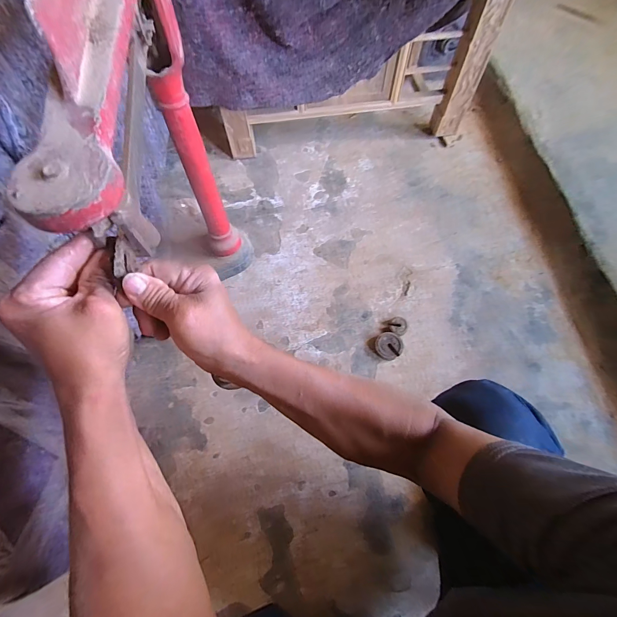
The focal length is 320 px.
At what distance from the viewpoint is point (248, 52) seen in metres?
0.811

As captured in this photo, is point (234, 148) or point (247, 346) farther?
point (234, 148)

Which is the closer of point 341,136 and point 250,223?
point 250,223

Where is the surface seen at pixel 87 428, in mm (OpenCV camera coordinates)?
(-163, 89, 239)

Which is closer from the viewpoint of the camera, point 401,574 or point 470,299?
point 401,574

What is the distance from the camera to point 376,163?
42.97 inches

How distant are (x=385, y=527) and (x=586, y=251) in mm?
809

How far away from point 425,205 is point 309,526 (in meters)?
0.927

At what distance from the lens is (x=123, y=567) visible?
0.223m

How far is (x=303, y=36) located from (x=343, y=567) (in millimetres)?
1216

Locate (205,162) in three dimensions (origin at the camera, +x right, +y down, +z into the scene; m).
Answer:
(-0.189, -0.268, 0.593)

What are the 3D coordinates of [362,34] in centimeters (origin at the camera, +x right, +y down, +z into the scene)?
(13.8, -70.1, 82.5)

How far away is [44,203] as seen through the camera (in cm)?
19.0

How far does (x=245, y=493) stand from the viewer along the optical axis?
0.692 meters

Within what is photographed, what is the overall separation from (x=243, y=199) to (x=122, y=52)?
2.583 ft

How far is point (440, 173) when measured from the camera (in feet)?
3.504

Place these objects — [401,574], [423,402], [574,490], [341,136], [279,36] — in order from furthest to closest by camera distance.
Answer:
1. [341,136]
2. [279,36]
3. [401,574]
4. [423,402]
5. [574,490]

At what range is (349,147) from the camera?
1.129 metres

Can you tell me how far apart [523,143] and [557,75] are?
0.329 meters

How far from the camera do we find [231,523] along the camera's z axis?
2.195 feet

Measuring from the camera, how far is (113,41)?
0.844 ft

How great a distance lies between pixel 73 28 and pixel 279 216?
77.7 cm

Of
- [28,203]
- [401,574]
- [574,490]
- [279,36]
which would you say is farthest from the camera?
[279,36]
